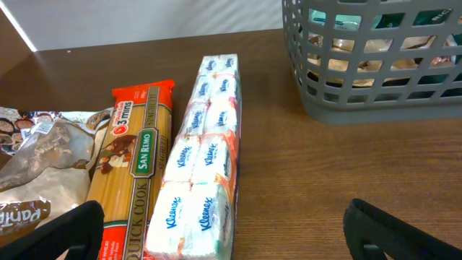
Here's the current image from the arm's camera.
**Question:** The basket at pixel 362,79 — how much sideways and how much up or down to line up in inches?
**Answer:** right 5.6, up 0.4

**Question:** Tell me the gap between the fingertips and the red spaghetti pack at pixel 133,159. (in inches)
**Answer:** 7.9

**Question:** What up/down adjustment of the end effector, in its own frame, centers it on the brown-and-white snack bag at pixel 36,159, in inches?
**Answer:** down 3.3

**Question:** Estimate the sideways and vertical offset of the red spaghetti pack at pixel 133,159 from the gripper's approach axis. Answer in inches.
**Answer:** left 4.3, down 2.9

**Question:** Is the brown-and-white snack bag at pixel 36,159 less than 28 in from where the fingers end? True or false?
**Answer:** true

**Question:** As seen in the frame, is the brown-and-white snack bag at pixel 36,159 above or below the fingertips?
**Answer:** above

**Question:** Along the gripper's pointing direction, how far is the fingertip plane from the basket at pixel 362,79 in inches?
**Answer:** 7.2

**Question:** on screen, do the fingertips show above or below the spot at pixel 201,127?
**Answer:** below

